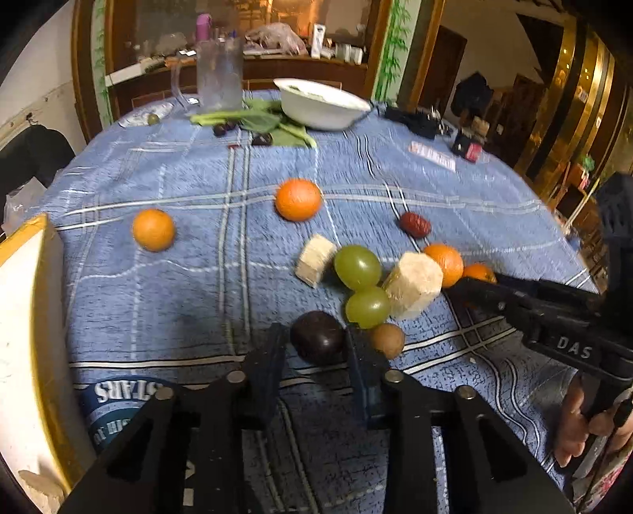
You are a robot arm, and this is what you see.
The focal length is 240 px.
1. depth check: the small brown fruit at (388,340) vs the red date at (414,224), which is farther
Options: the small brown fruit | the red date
the red date
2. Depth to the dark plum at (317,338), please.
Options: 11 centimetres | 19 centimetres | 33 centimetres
11 centimetres
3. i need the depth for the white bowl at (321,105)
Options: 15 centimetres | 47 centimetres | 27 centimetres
27 centimetres
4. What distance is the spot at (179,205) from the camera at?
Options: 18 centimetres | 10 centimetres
18 centimetres
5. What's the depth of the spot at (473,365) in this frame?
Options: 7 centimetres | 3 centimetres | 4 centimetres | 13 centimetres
13 centimetres
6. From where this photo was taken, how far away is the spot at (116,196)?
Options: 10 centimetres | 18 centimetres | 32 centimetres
18 centimetres
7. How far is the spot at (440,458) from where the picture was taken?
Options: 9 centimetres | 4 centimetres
9 centimetres
